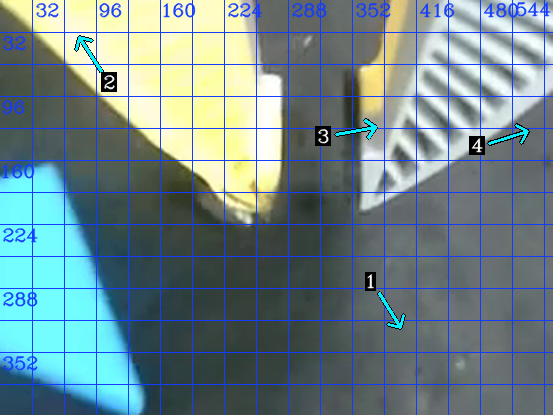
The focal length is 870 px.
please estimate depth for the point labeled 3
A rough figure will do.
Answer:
0.11 metres
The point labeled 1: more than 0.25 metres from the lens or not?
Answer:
no
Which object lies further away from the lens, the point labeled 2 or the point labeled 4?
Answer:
the point labeled 4
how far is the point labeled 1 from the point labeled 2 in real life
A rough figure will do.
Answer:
0.06 metres
